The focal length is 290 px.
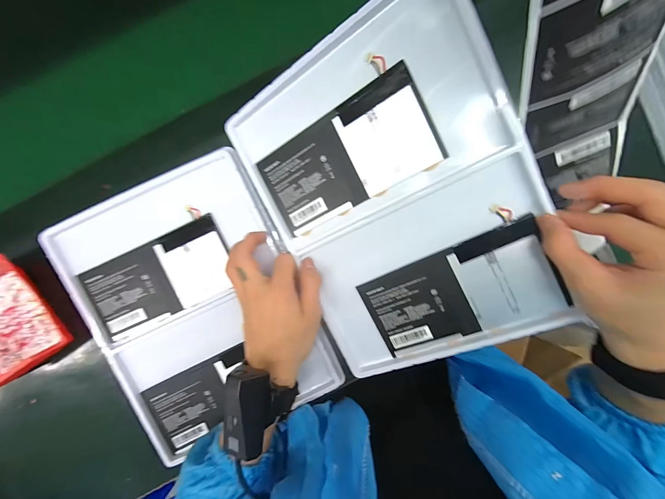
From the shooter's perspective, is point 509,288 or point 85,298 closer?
point 509,288

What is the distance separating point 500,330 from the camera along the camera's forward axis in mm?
277

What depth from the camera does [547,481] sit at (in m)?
0.176

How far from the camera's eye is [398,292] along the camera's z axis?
0.985 feet

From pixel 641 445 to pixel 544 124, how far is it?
28.4 centimetres

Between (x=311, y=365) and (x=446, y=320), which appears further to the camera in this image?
(x=311, y=365)

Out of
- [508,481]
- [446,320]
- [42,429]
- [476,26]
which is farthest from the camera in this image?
[42,429]

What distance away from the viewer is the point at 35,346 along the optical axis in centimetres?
34.9

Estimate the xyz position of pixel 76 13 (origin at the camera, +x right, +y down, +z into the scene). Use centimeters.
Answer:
(-60.0, -55.4, 67.7)

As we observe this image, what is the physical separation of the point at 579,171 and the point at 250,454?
408mm

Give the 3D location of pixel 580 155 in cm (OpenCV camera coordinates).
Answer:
(24.2, -9.2, 28.1)

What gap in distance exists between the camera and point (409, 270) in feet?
0.957

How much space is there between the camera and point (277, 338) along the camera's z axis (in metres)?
0.285

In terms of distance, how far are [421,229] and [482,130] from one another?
0.316ft

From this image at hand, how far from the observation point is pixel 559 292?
10.03 inches

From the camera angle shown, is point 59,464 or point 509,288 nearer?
point 509,288

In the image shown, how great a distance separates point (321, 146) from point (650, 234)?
10.24 inches

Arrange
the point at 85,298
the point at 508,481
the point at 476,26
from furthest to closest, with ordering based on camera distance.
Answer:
the point at 85,298
the point at 476,26
the point at 508,481

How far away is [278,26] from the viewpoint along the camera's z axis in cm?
51.6

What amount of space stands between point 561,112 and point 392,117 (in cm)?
13.4

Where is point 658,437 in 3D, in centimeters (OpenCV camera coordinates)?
(27.0, 15.6, 23.9)

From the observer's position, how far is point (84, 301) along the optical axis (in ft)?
1.113

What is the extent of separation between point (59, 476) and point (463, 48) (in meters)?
0.800
